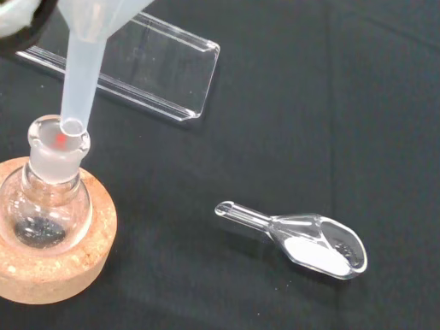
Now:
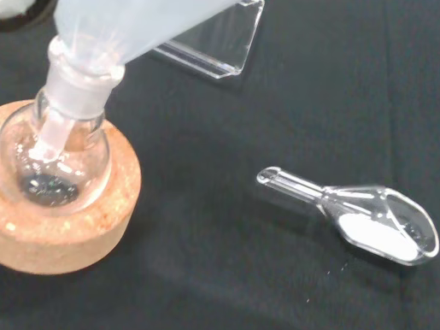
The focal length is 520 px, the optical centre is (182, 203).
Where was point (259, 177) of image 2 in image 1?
[216, 210]
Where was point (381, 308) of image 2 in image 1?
[320, 317]
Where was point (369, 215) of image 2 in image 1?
[309, 238]
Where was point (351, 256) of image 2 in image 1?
[295, 273]
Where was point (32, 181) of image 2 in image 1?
[27, 229]
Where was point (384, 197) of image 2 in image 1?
[319, 224]
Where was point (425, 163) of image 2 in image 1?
[360, 188]
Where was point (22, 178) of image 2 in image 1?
[19, 226]
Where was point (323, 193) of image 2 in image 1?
[270, 222]
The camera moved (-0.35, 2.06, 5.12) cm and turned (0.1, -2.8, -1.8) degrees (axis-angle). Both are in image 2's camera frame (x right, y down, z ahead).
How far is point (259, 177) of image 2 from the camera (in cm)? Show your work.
In image 1: (216, 210)
Lens distortion: small
Corrected for the turn = (216, 210) rotated by (-0.1, 2.8, 1.8) degrees = (241, 212)
Shift in y = 212 - 177 = 35 px
Pixels from centre = 212 - 203 = 9 px
Depth = (focal length · move down - pixels from centre · move ahead) / shift = (520 · 2.06 - 9 · 5.12) / 35 = (1071.2 - 46.08) / 35 = 1025.12 / 35 = 29.3 cm
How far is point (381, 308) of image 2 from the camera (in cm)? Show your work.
In image 1: (320, 317)
Lens distortion: small
Corrected for the turn = (320, 317) rotated by (-0.1, 2.8, 1.8) degrees = (344, 324)
Shift in x = 344 - 381 = -37 px
Pixels from centre = 344 - 182 = 162 px
Depth = (focal length · move right - pixels from centre · move ahead) / shift = (520 · (-0.35) - 162 · 5.12) / (-37) = (-182 - 829.44) / (-37) = -1011.44 / (-37) = 27.3 cm
